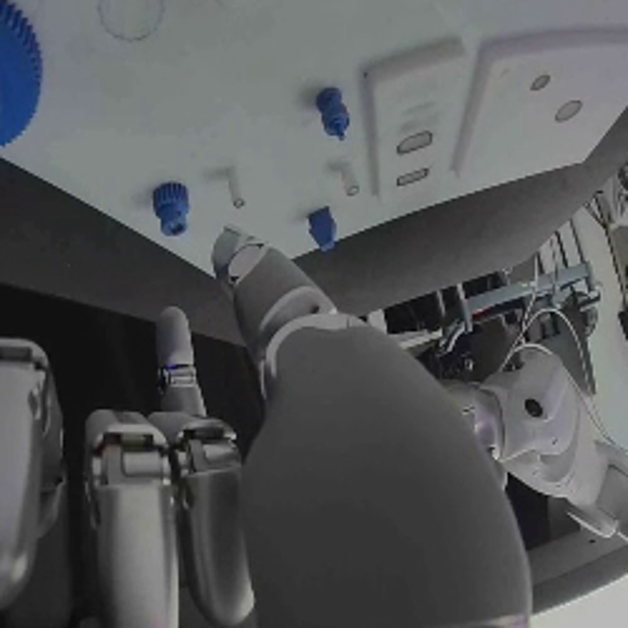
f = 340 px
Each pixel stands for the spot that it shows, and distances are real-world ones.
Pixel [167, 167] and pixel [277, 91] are 6.7 centimetres apart.
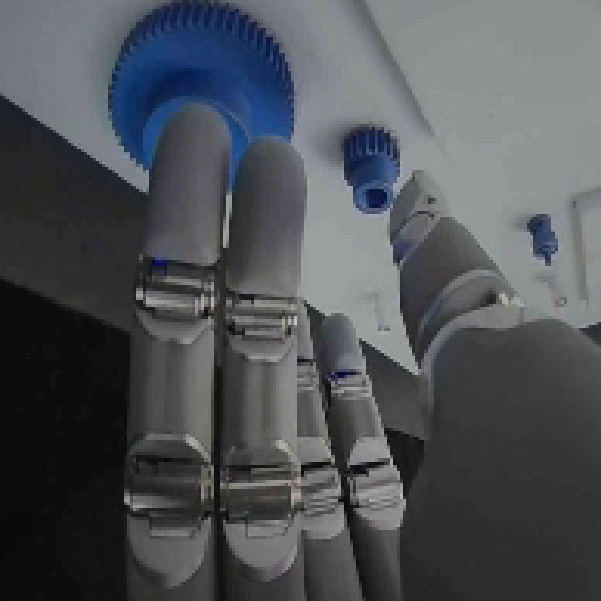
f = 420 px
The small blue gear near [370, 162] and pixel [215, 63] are 6.0 centimetres apart.
